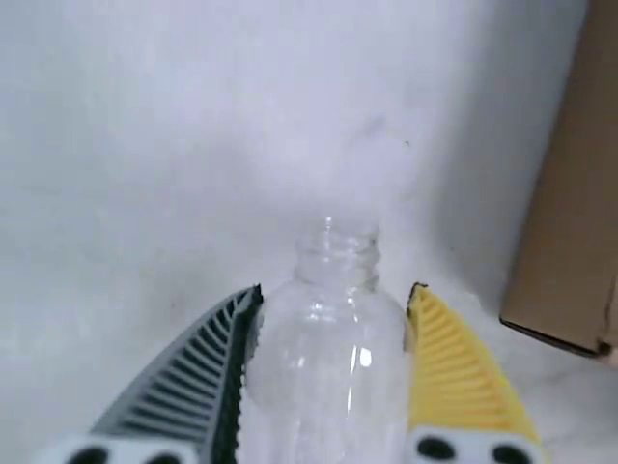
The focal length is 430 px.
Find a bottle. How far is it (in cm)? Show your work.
Position in the image: (329, 366)
Edges: (253, 337), (411, 347)
Size in pixels = sqrt((411 - 253)**2 + (347 - 337)**2) = 158 px
Physical size ~ 4.1 cm
Depth = focal length * physical size / size in pixels = 430 * 4.1 / 158 = 11.2 cm
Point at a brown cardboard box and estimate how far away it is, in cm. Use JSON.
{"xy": [561, 300], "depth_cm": 12.5}
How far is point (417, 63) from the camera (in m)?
0.161
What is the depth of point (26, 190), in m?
0.152
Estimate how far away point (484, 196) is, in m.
0.160
